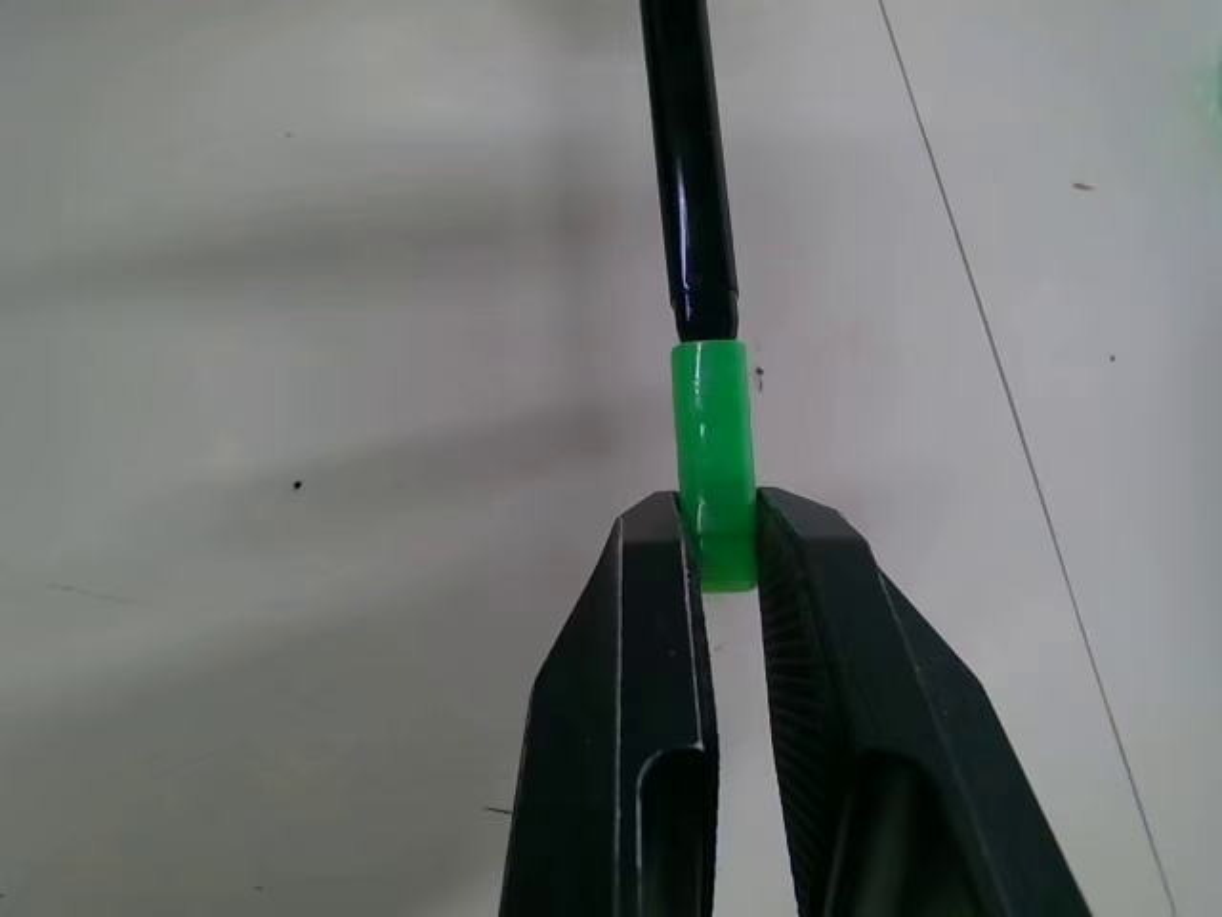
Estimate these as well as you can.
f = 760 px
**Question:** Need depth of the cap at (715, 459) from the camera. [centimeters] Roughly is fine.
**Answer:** 10

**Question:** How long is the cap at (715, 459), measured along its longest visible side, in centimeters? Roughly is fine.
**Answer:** 3

